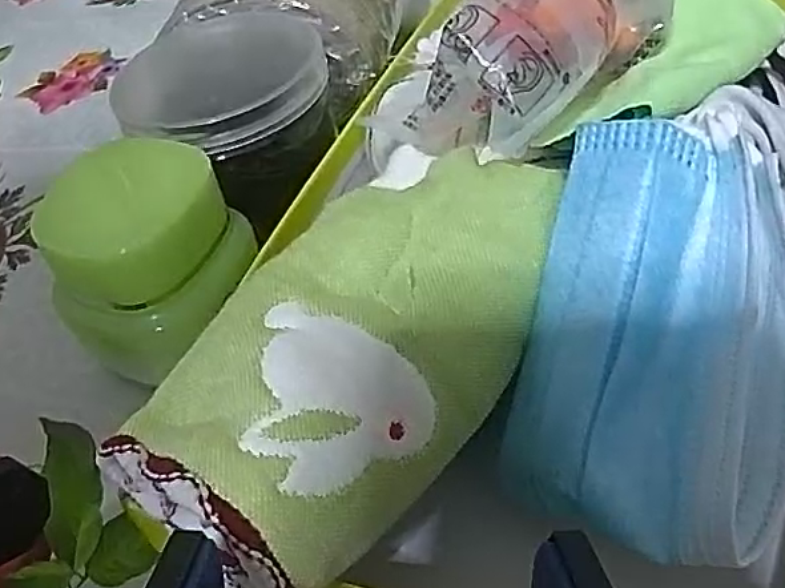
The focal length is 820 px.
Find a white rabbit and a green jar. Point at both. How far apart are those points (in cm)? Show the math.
White rabbit: at (319, 363), depth ≈ 15.1 cm
Green jar: at (143, 244), depth ≈ 19.3 cm
Difference across the image ≈ 5.4 cm
Depth difference = 19.3 - 15.1 = 4.2 cm
Total distance = sqrt(difference across the image^2 + depth difference^2) = sqrt(5.4^2 + 4.2^2) = 6.8 cm
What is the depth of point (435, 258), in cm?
16.9
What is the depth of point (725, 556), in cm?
13.1
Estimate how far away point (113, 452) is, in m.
0.15
